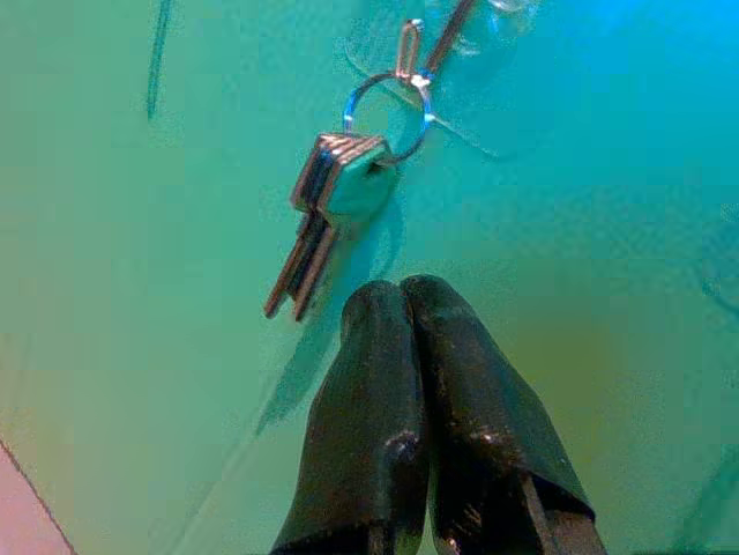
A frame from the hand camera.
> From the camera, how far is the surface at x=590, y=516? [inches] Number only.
2.4
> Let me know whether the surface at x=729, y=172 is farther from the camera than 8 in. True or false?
False.
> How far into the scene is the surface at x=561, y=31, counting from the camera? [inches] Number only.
3.7
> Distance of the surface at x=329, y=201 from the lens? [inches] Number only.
4.2
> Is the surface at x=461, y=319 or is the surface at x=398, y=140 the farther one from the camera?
surface at x=398, y=140
